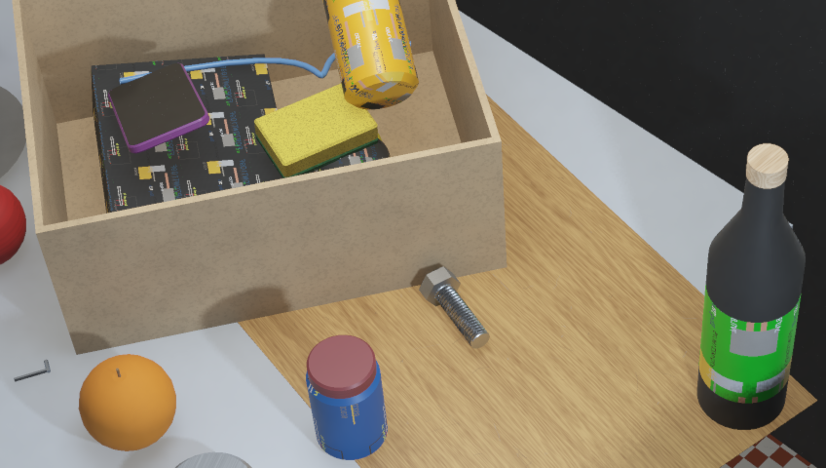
**Question:** Between the spot at pixel (x=112, y=181) and the bottle at (x=751, y=302), what's closest to the camera?
A) the bottle at (x=751, y=302) B) the spot at pixel (x=112, y=181)
**Answer:** A

**Question:** If I'm looking through this camera, how far away is the spot at pixel (x=414, y=243)?
A) 4.87 meters B) 2.88 meters C) 1.70 meters
**Answer:** C

**Question:** How far away does the bolt at (x=454, y=305) sit from the point where this was shot?
A) 3.26 meters B) 1.70 meters C) 6.27 meters
**Answer:** B

**Question:** How much distance lies between the sponge at (x=315, y=133) and the jar at (x=346, y=397), point to point?
A) 0.54 meters B) 0.28 meters
**Answer:** B

**Question:** is the sponge at (x=315, y=133) further away than 1 meter from cam
A) Yes B) No
**Answer:** A

**Question:** does the spot at pixel (x=477, y=14) sit closer to the lens than the jar at (x=346, y=397) does
A) No B) Yes
**Answer:** A

**Question:** Does the spot at pixel (x=303, y=277) appear deeper in the image than the spot at pixel (x=466, y=0)?
A) Yes B) No
**Answer:** B

**Question:** What's the depth of the spot at pixel (x=33, y=76) in this frame?
A) 7.76 meters B) 3.70 meters C) 1.77 meters
**Answer:** C

